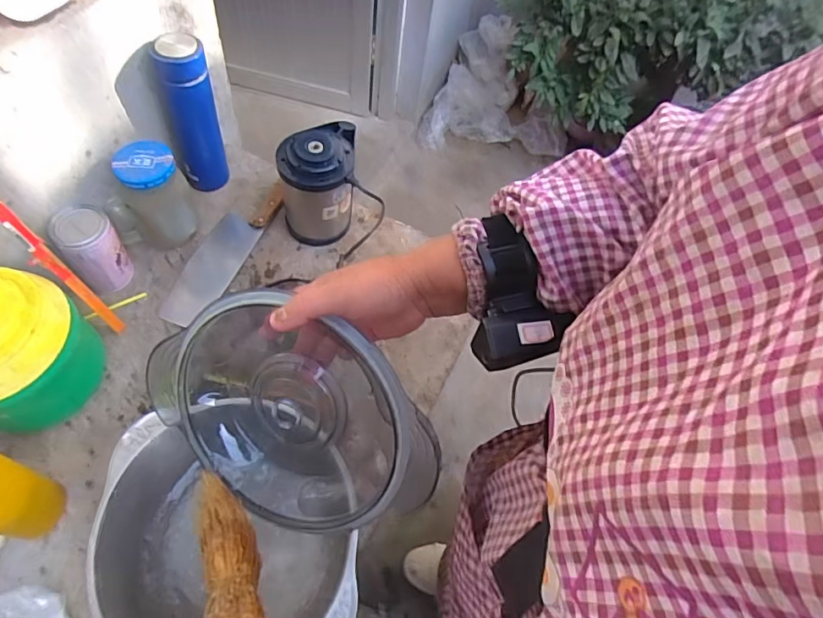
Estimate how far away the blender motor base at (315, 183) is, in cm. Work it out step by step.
Edges: (315, 126), (315, 246)
Actual span ≈ 17.4 cm
Span in the image = 246 − 126 = 120 px
Focal length ≈ 490 px
Depth = focal length × actual span / span in the image = 490 × 17.4 / 120 = 71.0 cm
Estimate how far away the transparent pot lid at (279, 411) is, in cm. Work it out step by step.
Edges: (194, 318), (391, 503)
Actual span ≈ 23.1 cm
Span in the image = √((391 − 194)² + (503 − 318)²) = 270 px
Depth = focal length × actual span / span in the image = 490 × 23.1 / 270 = 41.9 cm
